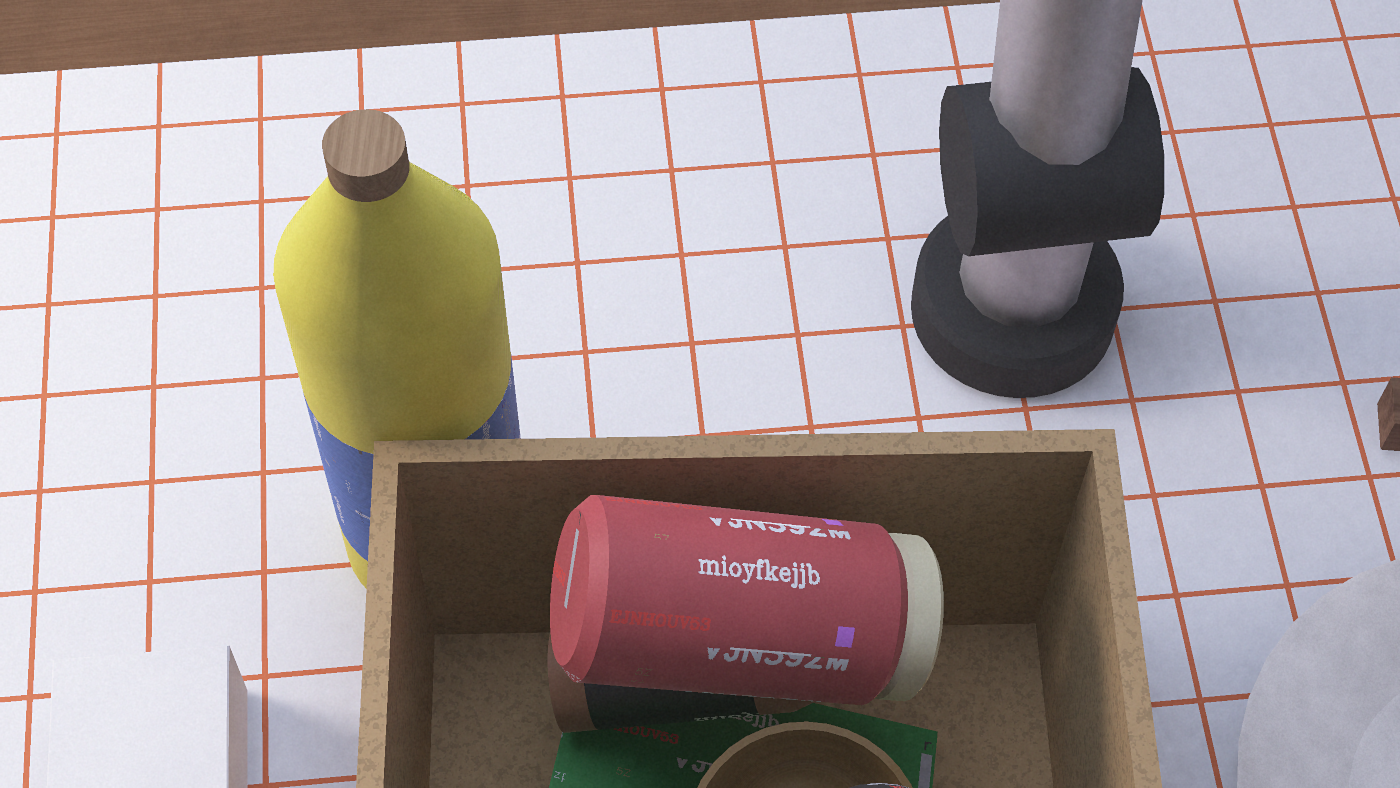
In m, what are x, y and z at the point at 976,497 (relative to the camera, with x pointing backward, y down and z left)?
(-0.964, 0.043, -0.116)

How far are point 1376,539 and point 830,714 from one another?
28.5 cm

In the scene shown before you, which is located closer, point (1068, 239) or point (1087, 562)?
point (1087, 562)

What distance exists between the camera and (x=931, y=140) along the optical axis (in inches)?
47.99

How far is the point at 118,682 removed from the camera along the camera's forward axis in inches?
39.46

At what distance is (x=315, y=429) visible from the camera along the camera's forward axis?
0.968 m

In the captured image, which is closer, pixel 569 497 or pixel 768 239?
pixel 569 497

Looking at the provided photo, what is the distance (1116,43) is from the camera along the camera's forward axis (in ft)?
3.172

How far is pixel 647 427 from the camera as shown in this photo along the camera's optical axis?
112.9 centimetres

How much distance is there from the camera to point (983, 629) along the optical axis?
3.522 feet

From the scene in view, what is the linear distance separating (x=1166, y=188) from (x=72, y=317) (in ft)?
1.855

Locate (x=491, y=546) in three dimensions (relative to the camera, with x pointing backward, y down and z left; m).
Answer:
(-0.992, 0.066, 0.090)

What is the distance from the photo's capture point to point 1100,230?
1036 mm

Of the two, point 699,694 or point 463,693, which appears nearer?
point 699,694

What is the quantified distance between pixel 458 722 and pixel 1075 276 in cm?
35.7

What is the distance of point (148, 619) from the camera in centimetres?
107.4

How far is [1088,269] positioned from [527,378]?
0.927 ft
